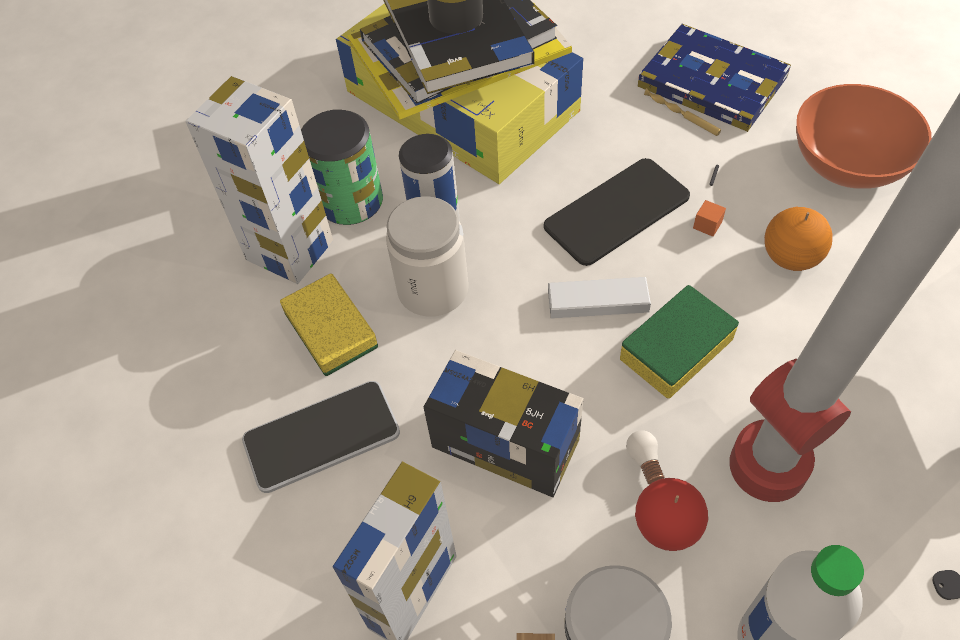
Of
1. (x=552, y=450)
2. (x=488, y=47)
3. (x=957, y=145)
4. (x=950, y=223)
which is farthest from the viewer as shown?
(x=488, y=47)

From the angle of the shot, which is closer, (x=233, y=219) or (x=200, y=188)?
(x=233, y=219)

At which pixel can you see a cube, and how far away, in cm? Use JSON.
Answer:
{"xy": [709, 218], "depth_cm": 95.4}

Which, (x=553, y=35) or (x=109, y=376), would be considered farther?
(x=553, y=35)

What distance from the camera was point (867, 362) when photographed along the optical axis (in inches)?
34.51

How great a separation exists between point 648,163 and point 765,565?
46.6 cm

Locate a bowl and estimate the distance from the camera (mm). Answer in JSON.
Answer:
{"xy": [861, 135], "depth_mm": 1031}

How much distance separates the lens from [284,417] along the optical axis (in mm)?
865

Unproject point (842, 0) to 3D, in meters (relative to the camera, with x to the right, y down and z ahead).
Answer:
(0.473, -0.417, 1.174)

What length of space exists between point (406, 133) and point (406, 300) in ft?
0.859

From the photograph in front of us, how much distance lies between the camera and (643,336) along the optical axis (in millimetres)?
868

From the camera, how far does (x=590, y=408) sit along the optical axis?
2.833 feet

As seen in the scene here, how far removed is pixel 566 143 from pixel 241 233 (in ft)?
1.275

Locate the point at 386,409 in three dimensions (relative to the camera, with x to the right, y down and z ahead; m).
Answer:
(-0.090, 0.086, 0.864)

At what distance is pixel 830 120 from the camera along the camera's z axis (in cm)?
103.2

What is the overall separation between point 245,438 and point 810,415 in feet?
1.659

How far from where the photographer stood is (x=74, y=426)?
88.0cm

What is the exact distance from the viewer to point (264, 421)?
0.873 m

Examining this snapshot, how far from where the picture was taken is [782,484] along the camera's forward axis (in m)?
0.775
